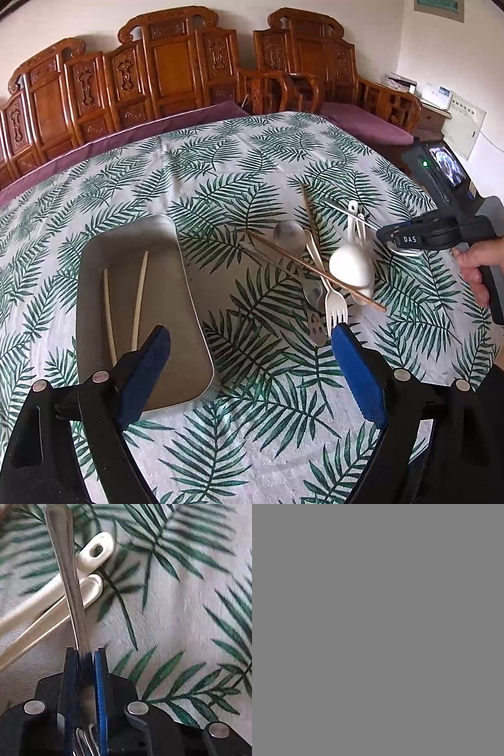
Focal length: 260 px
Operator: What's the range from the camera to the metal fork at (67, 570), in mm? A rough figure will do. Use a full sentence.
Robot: From the lens, the metal fork at (67, 570) is about 136 millimeters away.
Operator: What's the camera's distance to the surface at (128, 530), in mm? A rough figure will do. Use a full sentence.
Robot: The range from the camera to the surface at (128, 530) is 169 millimeters.
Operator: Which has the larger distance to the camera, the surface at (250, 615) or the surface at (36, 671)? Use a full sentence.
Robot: Of the surface at (250, 615) and the surface at (36, 671), the camera is farther from the surface at (250, 615).
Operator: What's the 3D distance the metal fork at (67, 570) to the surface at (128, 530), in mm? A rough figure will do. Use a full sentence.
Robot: The real-world distance between the metal fork at (67, 570) and the surface at (128, 530) is approximately 59 millimeters.
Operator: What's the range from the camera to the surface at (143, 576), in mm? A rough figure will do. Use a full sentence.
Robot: The z-distance from the camera to the surface at (143, 576) is 162 millimeters.
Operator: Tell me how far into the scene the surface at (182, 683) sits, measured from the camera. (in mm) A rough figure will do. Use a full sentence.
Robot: In this image, the depth of the surface at (182, 683) is roughly 149 millimeters.
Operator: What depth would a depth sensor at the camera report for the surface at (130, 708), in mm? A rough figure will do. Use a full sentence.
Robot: Measured from the camera, the surface at (130, 708) is 86 millimeters away.
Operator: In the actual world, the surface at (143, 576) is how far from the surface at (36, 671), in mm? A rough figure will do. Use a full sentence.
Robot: The estimated distance from the surface at (36, 671) to the surface at (143, 576) is 86 millimeters.
